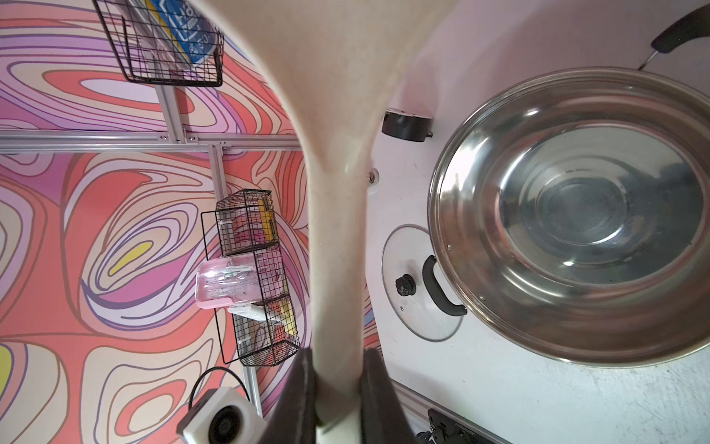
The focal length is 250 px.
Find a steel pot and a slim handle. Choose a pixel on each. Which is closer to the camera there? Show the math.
Steel pot: pixel (570, 191), depth: about 31.7 cm
Slim handle: pixel (455, 310), depth: about 35.4 cm
Depths: 31.7 < 35.4
Closer: steel pot
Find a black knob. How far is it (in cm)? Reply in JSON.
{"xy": [405, 284], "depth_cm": 55.5}
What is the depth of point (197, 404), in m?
0.166
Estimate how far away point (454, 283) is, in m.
0.354
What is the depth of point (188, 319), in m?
0.593
